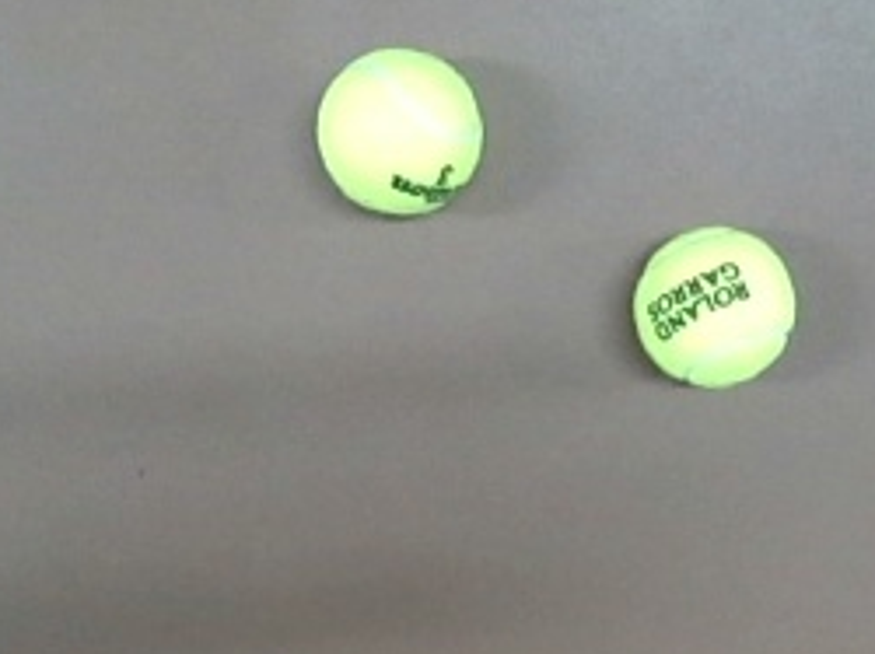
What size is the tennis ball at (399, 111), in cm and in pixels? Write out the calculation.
Physical span ~ 6.5 cm
Endpoints: (399, 50), (399, 215)
Apparent span = 215 - 50 = 165 px
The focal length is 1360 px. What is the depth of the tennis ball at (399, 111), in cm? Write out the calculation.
Distance = focal length * physical span / apparent span = 1360 * 6.5 / 165 = 53.6 cm
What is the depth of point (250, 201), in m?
0.607
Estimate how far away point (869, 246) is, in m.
0.607
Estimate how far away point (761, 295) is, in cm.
55.5
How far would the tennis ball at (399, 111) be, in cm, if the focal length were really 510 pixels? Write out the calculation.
Distance = focal length * physical span / apparent span = 510 * 6.5 / 165 = 20.1 cm
